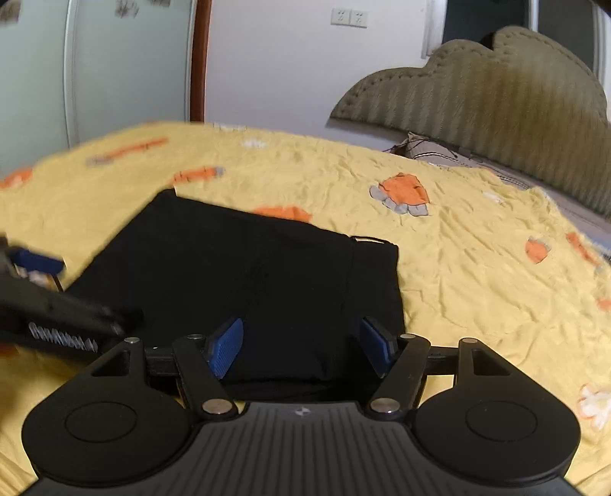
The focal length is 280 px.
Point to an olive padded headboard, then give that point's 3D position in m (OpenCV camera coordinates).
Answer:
(477, 84), at (0.748, -0.781, 0.927)

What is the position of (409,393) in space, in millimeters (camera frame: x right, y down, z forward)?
(25, 34, 62)

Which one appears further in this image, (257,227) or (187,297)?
(257,227)

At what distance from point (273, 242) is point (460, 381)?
198mm

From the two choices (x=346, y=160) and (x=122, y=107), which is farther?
(x=122, y=107)

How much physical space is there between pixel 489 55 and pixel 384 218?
120.0 centimetres

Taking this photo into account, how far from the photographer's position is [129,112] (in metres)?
1.003

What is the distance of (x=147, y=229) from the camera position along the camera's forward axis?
239 mm

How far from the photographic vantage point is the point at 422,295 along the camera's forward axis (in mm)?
247

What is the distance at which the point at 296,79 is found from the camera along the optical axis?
1.125m

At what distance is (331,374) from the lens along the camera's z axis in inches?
6.04

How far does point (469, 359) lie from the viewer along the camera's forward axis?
76 millimetres

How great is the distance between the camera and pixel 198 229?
0.807 ft

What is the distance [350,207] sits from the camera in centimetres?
35.6

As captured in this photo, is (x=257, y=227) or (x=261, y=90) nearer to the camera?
(x=257, y=227)

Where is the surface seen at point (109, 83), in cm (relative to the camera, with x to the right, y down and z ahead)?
(-85.2, -74.8, 80.4)

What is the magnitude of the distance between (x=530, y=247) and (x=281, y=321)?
408 mm

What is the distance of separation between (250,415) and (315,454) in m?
0.017
